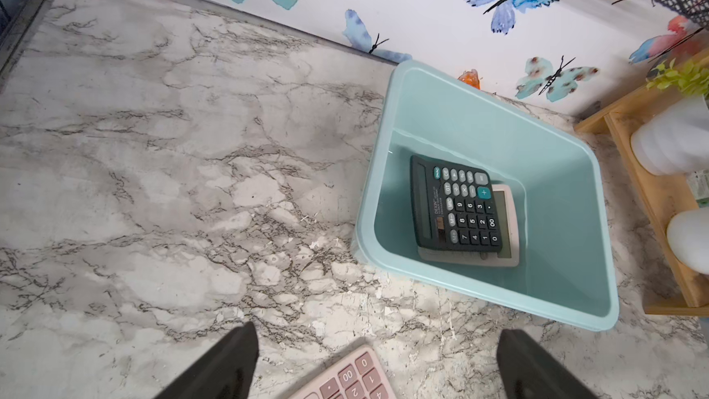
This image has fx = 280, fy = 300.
(1) Along the gripper's pointing direction, would the black calculator near (453,206) lie beyond a 19 cm advance? Answer yes or no.
Solution: Yes
(2) up/down in my cam frame to face the pink calculator near (349,396)
Answer in a sentence.
Solution: Camera frame says down.
(3) What advance is still needed to bring the fingertips level with the light teal storage box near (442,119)? Tell me briefly.
Solution: 28.6 cm forward.
